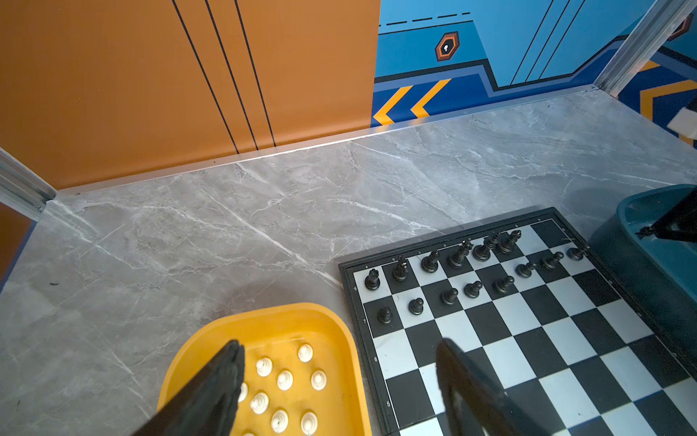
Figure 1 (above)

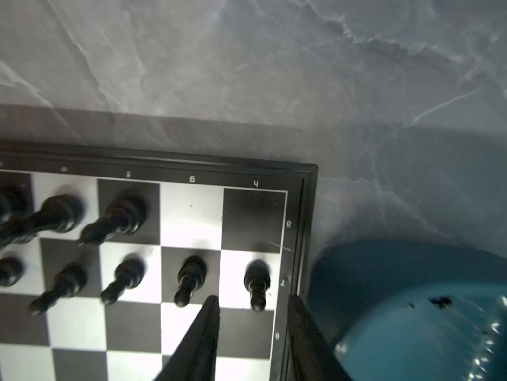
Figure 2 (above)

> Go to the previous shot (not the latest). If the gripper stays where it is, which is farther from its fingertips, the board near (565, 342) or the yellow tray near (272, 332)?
the board
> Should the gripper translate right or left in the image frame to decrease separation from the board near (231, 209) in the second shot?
left
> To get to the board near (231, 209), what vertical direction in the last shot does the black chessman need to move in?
up
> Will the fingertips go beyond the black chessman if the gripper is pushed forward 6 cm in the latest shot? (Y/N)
Y
